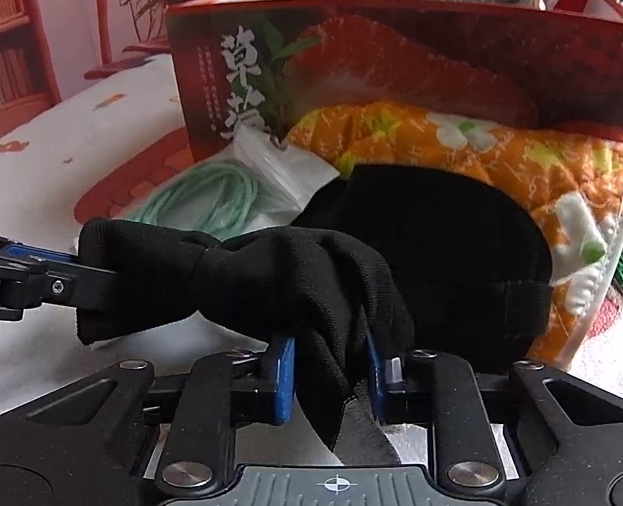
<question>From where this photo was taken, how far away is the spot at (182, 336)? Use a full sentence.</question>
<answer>From where the picture was taken, the spot at (182, 336) is about 0.236 m away.</answer>
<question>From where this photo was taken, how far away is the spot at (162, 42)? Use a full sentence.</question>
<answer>From where the picture was taken, the spot at (162, 42) is about 0.835 m away.</answer>
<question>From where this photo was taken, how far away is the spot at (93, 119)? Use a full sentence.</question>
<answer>From where the picture was taken, the spot at (93, 119) is about 0.506 m away.</answer>
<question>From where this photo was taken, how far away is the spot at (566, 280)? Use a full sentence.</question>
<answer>From where the picture was taken, the spot at (566, 280) is about 0.188 m away.</answer>
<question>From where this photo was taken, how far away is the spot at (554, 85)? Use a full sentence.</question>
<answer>From where the picture was taken, the spot at (554, 85) is about 0.225 m away.</answer>
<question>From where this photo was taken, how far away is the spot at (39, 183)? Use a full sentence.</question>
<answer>From where the picture was taken, the spot at (39, 183) is about 0.397 m away.</answer>
